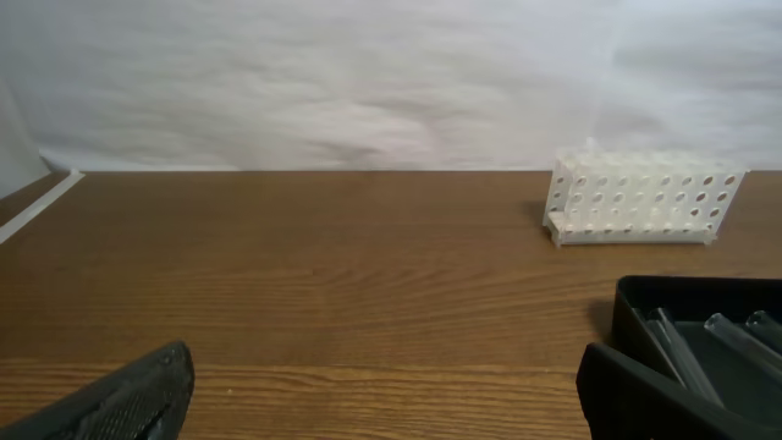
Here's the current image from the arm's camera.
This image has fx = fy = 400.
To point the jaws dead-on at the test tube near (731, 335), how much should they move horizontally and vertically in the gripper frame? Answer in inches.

Right 10.6 in / down 5.9 in.

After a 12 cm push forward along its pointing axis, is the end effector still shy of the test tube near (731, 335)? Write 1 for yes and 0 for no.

1

